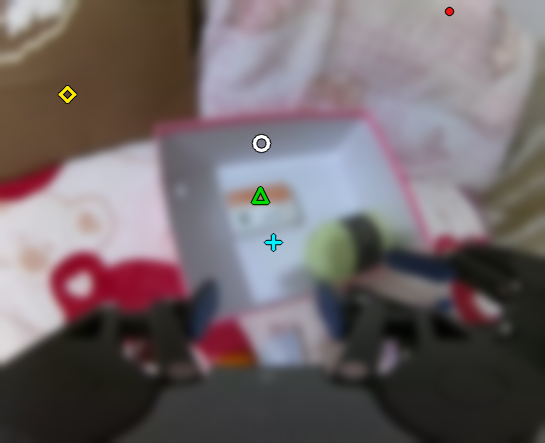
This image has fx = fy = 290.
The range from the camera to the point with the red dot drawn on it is 11.1 inches.
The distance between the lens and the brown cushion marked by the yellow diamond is 10.3 inches.
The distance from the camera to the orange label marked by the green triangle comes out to 14.6 inches.
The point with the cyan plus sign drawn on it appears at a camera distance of 15.3 inches.
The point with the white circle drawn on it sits 15.0 inches from the camera.
